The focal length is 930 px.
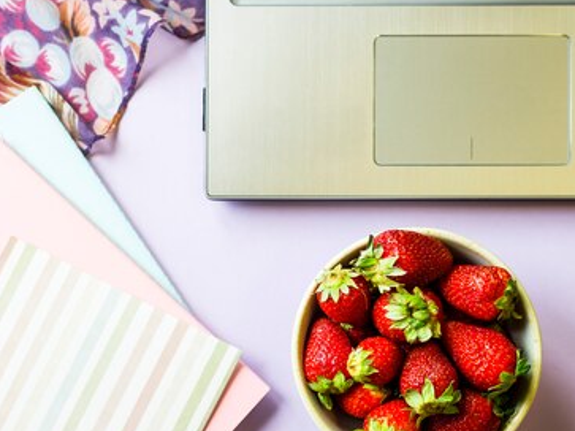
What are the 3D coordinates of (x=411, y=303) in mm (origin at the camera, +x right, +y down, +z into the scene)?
(67, 48, 516)

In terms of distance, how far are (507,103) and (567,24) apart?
59 mm

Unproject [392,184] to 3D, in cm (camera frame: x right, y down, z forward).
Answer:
(6, -2, 58)

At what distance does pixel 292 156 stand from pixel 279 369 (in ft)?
0.48

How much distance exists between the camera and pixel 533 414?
24.8 inches

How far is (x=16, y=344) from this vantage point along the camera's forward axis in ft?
1.99

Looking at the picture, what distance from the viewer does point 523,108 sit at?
1.90ft

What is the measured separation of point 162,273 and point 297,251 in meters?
0.09

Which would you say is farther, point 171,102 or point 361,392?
point 171,102

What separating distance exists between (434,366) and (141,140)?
0.81 ft

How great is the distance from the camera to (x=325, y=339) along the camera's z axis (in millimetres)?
530

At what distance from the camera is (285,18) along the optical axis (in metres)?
0.56

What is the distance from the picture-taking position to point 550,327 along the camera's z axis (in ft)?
2.07

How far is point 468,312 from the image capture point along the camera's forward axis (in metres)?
0.54

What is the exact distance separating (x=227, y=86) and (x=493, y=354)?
22cm

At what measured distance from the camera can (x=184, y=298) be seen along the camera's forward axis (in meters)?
0.62

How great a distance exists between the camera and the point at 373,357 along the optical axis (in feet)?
1.70

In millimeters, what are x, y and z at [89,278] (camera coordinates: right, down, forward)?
(-131, 42, 610)

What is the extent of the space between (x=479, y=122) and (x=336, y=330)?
0.52 feet
